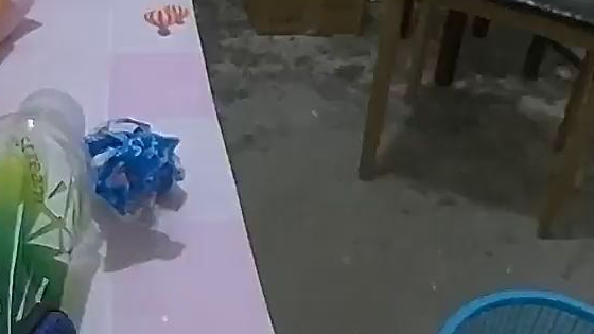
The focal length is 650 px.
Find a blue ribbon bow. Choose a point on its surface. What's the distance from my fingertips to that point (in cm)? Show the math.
Where the fingertips would meet: pixel (350, 318), depth ≈ 12.9 cm
Blue ribbon bow: pixel (137, 169), depth ≈ 29.6 cm
Forward = object depth - fingertip depth = 29.6 - 12.9 = 16.7 cm
Right of the fingertips ≈ -9.9 cm
Down from the fingertips ≈ -2.2 cm
Distance = √(forward² + right² + down²) = √(16.7² + (-9.9)² + (-2.2)²) = 19.5 cm
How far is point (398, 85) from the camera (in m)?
1.500
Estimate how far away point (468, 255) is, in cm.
105.2
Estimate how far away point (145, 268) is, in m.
0.295
